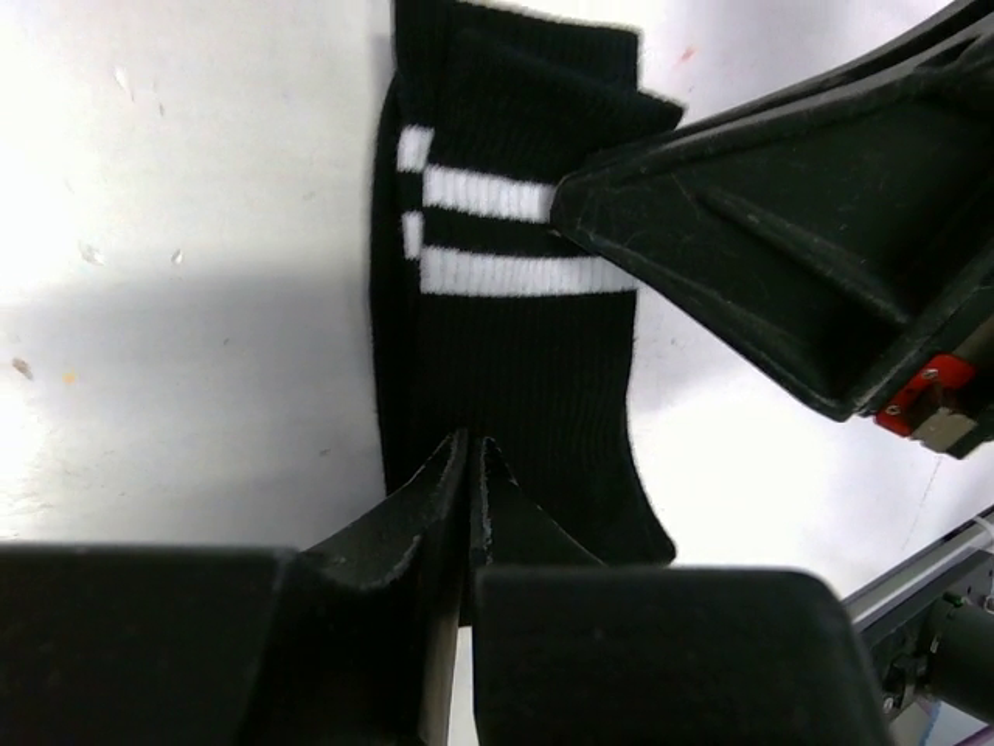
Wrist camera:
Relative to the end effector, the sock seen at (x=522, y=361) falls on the right.
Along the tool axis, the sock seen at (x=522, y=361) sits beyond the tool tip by 25 millimeters.
